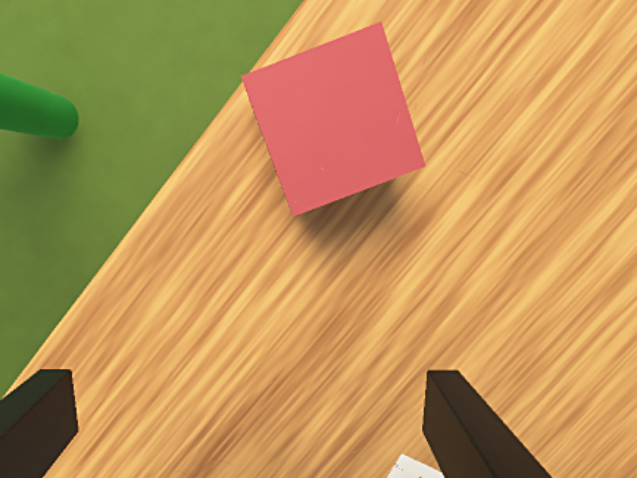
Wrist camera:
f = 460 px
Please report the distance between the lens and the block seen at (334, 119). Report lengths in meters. 0.165
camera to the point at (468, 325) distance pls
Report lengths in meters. 0.234
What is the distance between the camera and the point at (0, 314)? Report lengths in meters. 1.013
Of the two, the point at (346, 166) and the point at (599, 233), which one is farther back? point at (599, 233)
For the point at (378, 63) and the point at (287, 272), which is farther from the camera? point at (287, 272)
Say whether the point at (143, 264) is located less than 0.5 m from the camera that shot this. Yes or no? Yes
